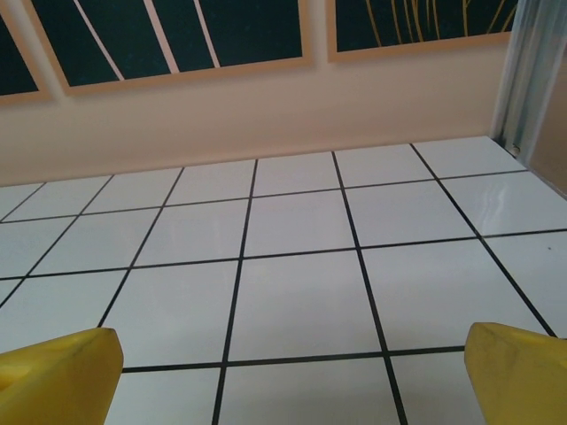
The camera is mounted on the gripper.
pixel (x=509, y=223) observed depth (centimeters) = 29.7
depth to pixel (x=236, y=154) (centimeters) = 50.1
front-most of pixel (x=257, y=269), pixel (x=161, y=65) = pixel (x=257, y=269)
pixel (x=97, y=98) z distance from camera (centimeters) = 46.5
